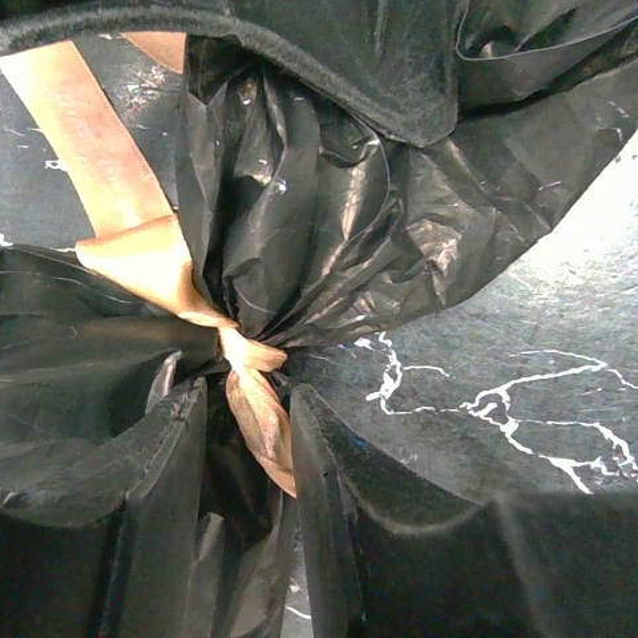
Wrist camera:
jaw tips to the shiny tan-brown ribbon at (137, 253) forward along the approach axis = 22 mm
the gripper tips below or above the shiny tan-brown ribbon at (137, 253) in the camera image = below
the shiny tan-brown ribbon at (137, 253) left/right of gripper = left
